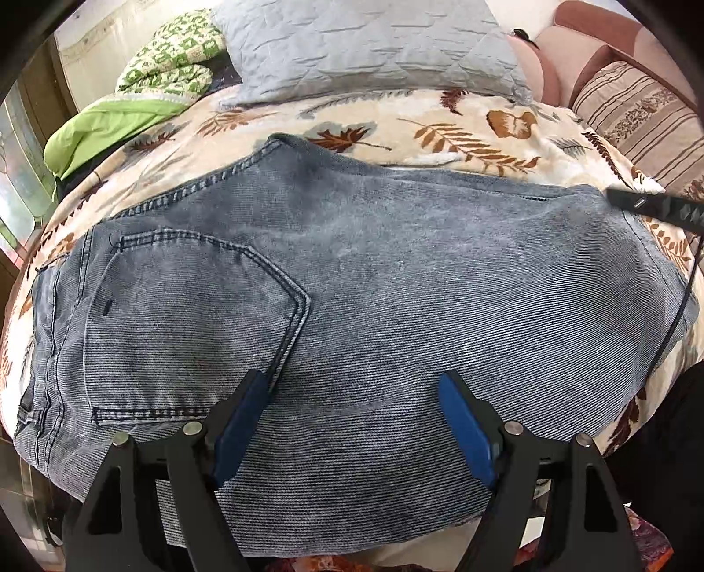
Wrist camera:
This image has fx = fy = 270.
Q1. What distance separates point (312, 209) from the camera?
A) 0.309 metres
B) 0.180 metres
A1. B

Q2. For the log: distance between point (457, 83) and the leaf-print blanket located at (462, 132)?
A) 0.240 metres
B) 0.447 metres
A2. A

Q3. How far does the camera sit from the leaf-print blanket located at (462, 132)?
A) 0.139 metres
B) 0.284 metres
A3. B

Q4. Point (463, 393) and point (457, 83): which one is nearer to the camera?
A) point (457, 83)
B) point (463, 393)
A4. B

Q5. Is the distance from the camera to point (423, 148) smaller than the distance from the camera to point (394, 113)?
A) No
B) Yes
A5. B

